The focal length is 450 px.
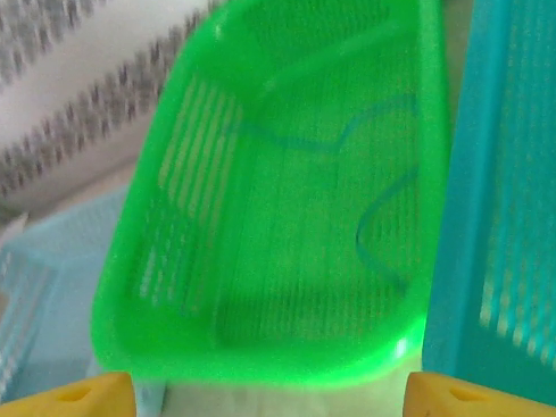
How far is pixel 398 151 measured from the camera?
13.79 inches

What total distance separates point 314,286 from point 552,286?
16.1 centimetres

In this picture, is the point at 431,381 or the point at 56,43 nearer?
the point at 431,381

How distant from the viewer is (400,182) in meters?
0.334

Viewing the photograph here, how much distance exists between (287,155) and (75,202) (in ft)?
1.437

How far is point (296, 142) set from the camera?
431mm

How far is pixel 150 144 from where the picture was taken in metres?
0.401

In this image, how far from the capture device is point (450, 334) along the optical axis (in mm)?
161

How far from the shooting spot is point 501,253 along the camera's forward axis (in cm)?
18.8

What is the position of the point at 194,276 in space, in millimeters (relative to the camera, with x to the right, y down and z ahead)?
(-71, 59, 381)

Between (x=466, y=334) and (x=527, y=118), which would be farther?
(x=527, y=118)

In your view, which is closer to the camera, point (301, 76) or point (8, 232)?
point (301, 76)

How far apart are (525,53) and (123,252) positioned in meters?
0.298

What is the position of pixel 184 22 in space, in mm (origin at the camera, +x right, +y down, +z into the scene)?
(-102, -204, 494)

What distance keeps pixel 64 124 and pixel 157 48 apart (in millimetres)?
213

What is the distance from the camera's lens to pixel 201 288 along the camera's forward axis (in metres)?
0.382

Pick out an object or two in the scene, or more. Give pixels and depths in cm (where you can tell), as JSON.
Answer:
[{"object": "single blue wire", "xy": [326, 147]}, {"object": "green basket", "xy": [279, 364], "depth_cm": 20.9}, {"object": "teal basket", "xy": [540, 176], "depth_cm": 22.1}, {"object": "light blue basket", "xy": [18, 291], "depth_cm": 55.2}]

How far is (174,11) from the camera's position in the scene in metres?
0.485
